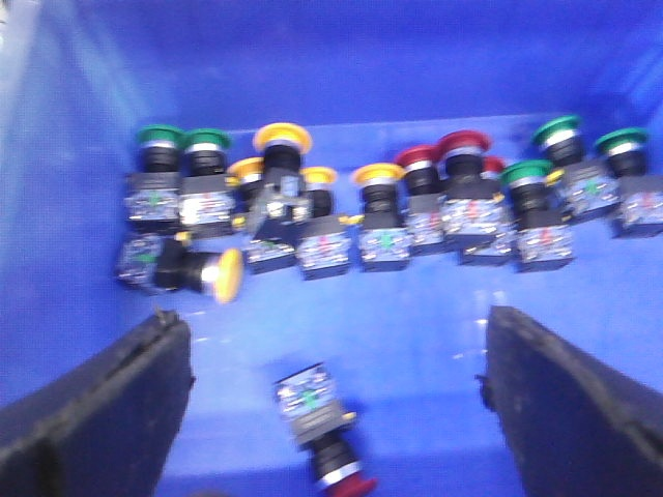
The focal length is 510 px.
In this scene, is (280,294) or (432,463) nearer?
(432,463)

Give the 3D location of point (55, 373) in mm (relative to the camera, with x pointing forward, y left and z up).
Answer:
(256, 138, -74)

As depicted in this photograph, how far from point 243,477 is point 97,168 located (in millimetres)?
211

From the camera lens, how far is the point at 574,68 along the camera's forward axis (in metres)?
0.383

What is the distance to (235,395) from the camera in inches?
13.07

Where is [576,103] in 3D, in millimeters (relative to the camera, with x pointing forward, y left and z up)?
(422, -201, 101)

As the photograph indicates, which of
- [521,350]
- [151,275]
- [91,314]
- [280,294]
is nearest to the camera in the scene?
[521,350]

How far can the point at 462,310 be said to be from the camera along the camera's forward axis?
36.2cm

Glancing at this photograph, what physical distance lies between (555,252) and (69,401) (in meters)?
0.343

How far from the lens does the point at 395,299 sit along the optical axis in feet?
1.196

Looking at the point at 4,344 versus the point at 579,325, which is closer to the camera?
the point at 4,344

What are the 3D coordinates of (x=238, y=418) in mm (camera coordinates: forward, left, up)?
(326, 60, -123)

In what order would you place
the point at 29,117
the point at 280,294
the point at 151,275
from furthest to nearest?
the point at 280,294
the point at 151,275
the point at 29,117

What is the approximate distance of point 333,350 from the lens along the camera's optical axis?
1.140 feet

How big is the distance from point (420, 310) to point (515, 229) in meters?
0.090

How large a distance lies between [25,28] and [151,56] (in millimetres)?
89

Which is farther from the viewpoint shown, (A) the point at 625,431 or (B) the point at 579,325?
(B) the point at 579,325

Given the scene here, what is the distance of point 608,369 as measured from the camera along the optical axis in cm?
7.7

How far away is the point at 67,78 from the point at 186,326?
0.241 metres

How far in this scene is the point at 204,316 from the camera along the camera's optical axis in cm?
35.1

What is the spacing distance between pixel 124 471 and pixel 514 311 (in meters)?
0.075

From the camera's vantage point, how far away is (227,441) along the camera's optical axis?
31.9 centimetres

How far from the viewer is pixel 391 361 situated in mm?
346
